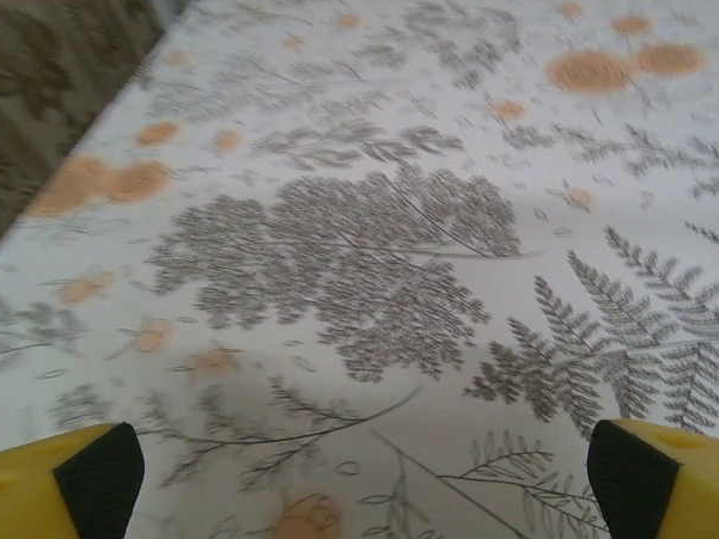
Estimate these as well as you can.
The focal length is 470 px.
- So is the spot at x=459, y=510 further from the camera than 6.7 inches, would you say?
- No
- In terms of depth, which comes first from the camera: the spot at x=427, y=108 or the spot at x=214, y=246?
- That would be the spot at x=214, y=246.
- Estimate how far from the lens the spot at x=67, y=380 is.
- Maybe 6.8 inches.
- Range to the spot at x=408, y=492?
- It's roughly 5.3 inches from the lens.
- please estimate depth for the spot at x=359, y=533
- I'd say 5.1 inches.
